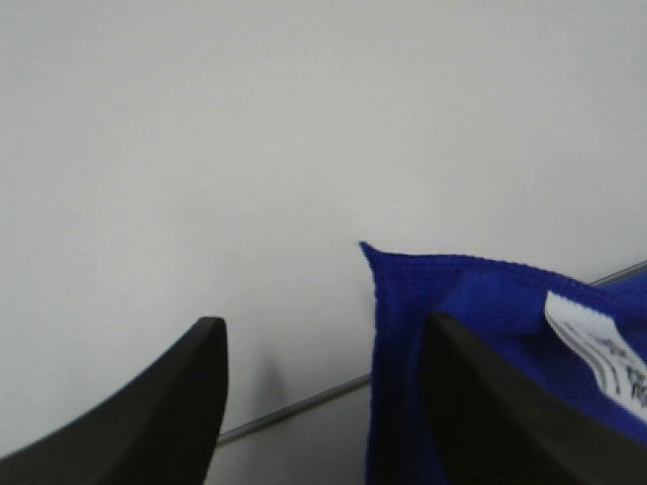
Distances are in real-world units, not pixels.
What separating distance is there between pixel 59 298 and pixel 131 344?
4.4 cm

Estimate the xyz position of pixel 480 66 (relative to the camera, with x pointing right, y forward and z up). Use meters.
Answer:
(0.101, 0.320, 0.098)

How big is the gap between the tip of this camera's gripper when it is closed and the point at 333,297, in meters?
0.09

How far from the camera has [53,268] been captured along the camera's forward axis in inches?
8.96

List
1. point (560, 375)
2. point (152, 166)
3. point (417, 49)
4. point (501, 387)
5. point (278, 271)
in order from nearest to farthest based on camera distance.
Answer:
point (501, 387), point (560, 375), point (278, 271), point (152, 166), point (417, 49)

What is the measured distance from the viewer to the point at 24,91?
322mm

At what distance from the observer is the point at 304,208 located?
245mm

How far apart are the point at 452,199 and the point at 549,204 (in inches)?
1.78

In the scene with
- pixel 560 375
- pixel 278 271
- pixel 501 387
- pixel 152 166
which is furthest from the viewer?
pixel 152 166

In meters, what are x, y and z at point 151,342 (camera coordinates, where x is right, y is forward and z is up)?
(-0.068, 0.199, -0.048)

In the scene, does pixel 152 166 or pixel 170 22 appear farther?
pixel 170 22

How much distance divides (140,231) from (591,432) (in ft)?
0.69

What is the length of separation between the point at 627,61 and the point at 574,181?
125 mm

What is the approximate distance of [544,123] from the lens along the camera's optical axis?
28.1 cm

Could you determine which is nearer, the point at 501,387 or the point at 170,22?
the point at 501,387

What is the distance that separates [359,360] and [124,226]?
0.431ft

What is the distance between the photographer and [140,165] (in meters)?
0.27

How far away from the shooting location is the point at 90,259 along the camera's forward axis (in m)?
0.23

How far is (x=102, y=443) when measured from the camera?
68 millimetres

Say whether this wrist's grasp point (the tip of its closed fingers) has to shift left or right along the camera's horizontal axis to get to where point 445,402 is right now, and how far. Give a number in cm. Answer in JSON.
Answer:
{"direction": "right", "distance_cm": 2.5}

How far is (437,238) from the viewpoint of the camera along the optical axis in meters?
0.23

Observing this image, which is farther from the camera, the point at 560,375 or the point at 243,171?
the point at 243,171

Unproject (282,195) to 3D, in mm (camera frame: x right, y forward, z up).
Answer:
(-20, 251, 13)

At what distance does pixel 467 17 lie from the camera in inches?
14.22

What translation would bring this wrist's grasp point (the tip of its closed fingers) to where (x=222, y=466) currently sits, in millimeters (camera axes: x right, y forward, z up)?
(-33, 48, -51)

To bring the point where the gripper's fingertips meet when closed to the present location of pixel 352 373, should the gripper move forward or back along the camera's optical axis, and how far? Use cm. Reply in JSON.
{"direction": "forward", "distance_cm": 6.6}

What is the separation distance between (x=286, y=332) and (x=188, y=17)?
277 mm
